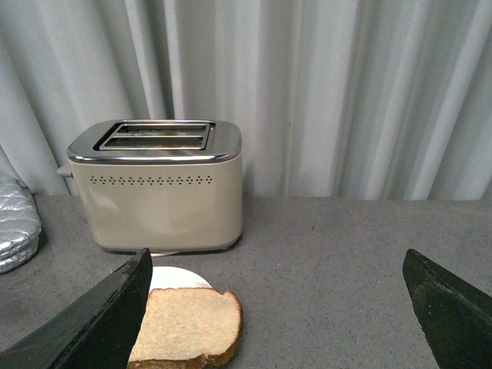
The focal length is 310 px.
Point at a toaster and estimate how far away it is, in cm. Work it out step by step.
Position in the image: (159, 182)
Edges: (77, 186), (241, 186)
Apparent size = 241 − 77 = 164 px
True size ≈ 23.8 cm
Distance from the camera = focal length × true size ÷ apparent size = 310 × 23.8 ÷ 164 = 45.0 cm
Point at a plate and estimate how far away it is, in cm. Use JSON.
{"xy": [166, 277], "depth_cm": 45.0}
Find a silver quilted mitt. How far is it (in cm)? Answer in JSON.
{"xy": [19, 219], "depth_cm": 52.2}
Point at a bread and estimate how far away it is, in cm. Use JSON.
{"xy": [192, 326], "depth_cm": 36.5}
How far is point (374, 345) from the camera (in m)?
0.37
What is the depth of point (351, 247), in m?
0.53
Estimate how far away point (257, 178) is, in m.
0.67
